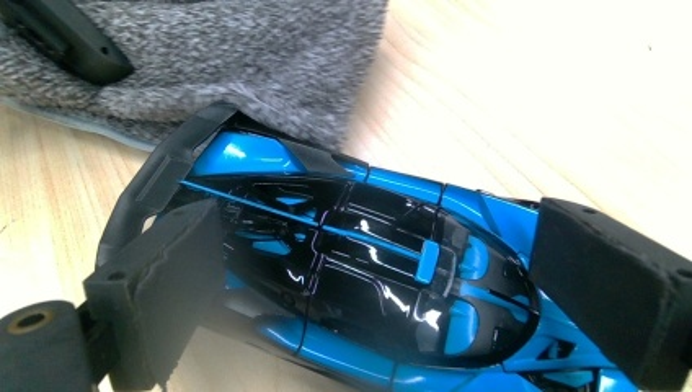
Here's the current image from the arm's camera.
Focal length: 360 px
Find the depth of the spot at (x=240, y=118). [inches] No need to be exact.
5 inches
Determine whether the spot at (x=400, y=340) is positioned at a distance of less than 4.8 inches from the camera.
yep
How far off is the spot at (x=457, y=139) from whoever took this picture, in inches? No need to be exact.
6 inches
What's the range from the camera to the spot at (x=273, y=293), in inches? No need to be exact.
4 inches
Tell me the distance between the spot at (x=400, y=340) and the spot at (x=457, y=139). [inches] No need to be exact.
4 inches
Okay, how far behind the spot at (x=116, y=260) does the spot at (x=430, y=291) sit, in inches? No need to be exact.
1 inch
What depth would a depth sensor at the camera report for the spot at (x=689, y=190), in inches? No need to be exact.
5 inches
